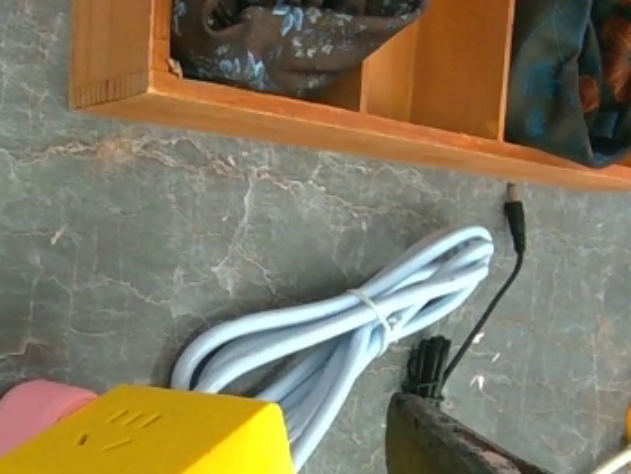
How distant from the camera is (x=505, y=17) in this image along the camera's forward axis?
341 millimetres

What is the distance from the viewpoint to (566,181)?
17.08 inches

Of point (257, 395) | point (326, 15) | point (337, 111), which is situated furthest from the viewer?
point (257, 395)

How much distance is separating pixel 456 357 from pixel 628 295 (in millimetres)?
198

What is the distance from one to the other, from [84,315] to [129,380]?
0.031m

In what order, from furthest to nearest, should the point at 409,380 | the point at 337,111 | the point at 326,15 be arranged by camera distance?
1. the point at 409,380
2. the point at 337,111
3. the point at 326,15

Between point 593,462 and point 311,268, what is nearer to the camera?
point 311,268

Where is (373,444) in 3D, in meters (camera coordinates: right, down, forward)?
(0.026, 0.097, 0.367)

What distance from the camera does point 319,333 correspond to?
0.990 feet

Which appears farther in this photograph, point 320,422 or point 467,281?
point 467,281

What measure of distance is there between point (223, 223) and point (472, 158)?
0.373 feet

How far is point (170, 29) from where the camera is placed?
8.78 inches

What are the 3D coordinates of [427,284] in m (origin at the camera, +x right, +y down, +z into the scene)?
(0.044, 0.020, 0.331)

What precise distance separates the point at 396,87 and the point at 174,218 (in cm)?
13.0

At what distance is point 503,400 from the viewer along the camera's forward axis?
17.44 inches

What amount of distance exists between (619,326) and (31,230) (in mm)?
409

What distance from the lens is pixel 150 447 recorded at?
0.189 meters

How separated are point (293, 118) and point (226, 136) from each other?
1.93 inches

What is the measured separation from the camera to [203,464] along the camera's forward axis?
181 mm

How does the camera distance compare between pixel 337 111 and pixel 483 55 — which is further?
pixel 483 55

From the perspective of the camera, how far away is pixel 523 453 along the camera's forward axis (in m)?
0.460

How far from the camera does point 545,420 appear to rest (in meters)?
0.475

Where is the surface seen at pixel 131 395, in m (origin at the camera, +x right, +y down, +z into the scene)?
(-0.054, 0.046, 0.220)
